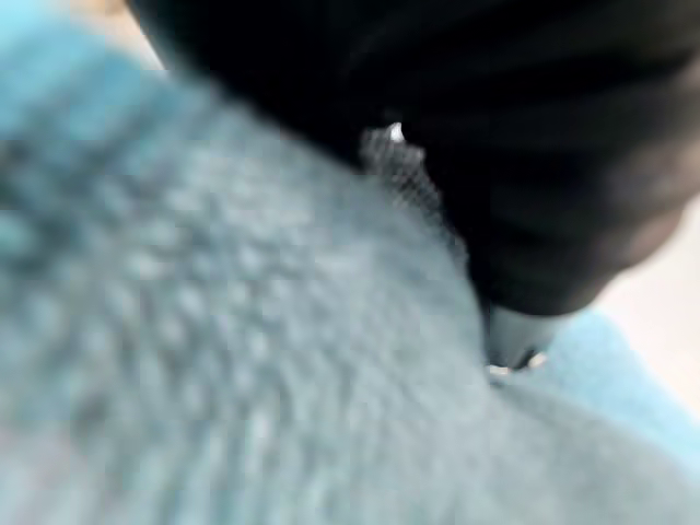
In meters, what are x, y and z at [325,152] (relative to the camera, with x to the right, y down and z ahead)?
(-0.006, -0.023, 0.062)

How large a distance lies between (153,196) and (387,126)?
0.160ft

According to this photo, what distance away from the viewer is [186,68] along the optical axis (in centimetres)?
6.8

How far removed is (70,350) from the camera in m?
0.03

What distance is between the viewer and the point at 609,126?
43 mm

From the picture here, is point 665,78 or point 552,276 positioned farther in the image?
point 552,276

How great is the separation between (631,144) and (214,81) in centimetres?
7.0

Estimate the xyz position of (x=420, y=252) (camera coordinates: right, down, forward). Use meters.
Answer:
(0.013, -0.006, 0.068)

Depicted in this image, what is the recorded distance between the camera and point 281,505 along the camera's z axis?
0.04 m

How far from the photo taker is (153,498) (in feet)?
0.11

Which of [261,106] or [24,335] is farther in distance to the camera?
[261,106]

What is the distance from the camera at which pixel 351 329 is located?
0.05 metres

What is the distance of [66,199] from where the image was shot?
1.45 inches

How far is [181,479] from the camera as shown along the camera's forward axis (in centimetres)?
3.6

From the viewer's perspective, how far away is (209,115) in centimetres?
4.7

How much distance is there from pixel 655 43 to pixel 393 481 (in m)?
0.06

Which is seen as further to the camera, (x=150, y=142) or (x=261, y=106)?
(x=261, y=106)

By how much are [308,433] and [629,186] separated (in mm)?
55

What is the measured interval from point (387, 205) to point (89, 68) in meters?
0.05

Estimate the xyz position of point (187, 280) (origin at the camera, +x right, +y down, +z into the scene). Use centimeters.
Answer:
(-2.0, 0.0, 4.1)
